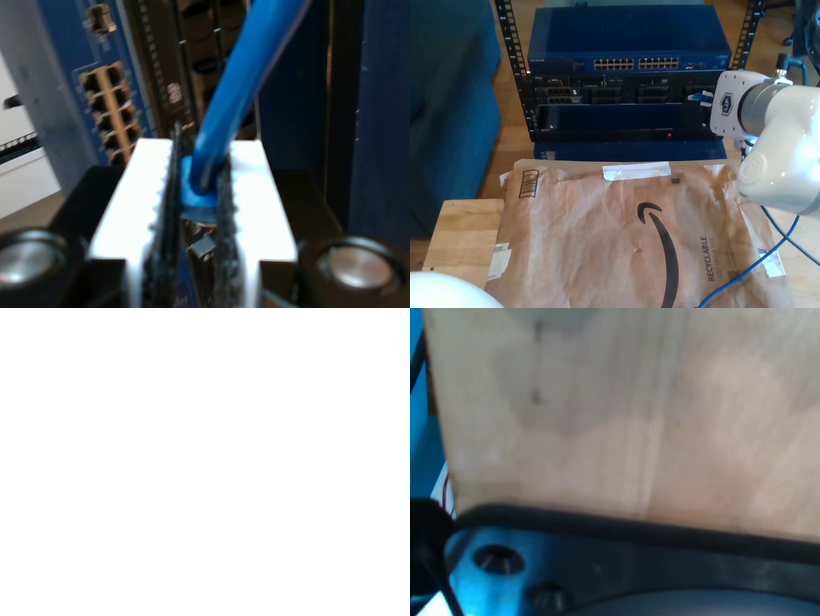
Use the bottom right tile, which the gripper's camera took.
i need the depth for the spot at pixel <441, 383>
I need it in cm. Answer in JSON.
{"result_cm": 11.3}
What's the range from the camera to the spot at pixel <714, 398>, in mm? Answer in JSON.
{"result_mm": 110}
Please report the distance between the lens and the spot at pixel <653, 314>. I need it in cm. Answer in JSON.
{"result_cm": 9.9}
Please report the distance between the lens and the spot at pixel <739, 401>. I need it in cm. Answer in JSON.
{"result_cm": 11.0}
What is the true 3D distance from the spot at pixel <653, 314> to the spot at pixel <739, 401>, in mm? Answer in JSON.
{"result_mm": 24}
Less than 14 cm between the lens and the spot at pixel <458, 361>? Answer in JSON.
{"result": true}
